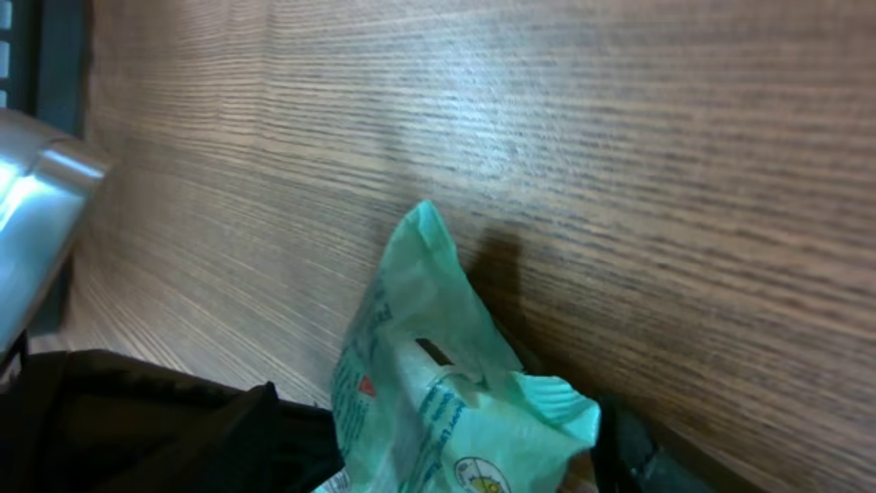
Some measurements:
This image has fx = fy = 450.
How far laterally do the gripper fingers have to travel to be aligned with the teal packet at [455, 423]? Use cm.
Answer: right: 0.5
